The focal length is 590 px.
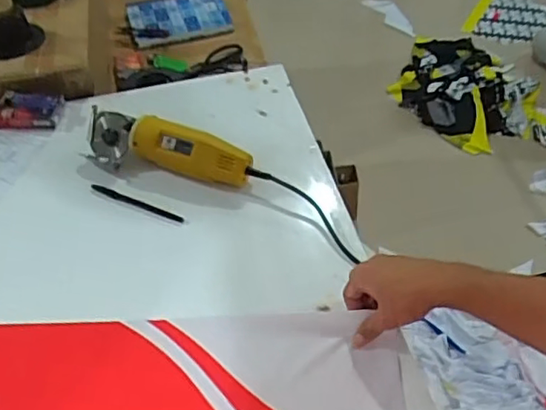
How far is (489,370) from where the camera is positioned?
55.24 inches

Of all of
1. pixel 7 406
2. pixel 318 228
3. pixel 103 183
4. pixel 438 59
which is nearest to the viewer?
pixel 7 406

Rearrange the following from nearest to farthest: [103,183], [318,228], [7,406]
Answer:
[7,406]
[318,228]
[103,183]

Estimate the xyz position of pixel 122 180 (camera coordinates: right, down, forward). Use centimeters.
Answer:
(-20.8, -3.5, 84.6)

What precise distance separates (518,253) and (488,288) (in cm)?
133.0

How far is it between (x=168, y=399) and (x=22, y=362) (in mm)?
169

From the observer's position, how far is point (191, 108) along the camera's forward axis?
93.8 cm

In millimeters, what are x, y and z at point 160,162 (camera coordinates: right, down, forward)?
(-155, -60, 841)

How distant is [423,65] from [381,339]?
5.467 feet

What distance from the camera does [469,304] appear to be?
54.0 cm

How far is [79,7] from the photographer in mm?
1125

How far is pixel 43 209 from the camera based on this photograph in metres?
0.814

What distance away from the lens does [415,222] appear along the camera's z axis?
5.814ft

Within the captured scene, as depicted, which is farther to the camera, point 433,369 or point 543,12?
point 543,12

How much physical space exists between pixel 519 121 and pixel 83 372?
171.9cm

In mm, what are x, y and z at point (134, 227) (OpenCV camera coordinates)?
(-179, 29, 790)

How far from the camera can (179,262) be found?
2.537ft

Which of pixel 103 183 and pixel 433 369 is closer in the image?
pixel 103 183

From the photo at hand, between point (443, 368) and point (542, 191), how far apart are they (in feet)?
2.309

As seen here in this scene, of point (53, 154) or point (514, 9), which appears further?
point (514, 9)

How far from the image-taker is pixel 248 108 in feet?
3.057

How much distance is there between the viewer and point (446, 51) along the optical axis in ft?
7.251

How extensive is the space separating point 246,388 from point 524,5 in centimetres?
212.0
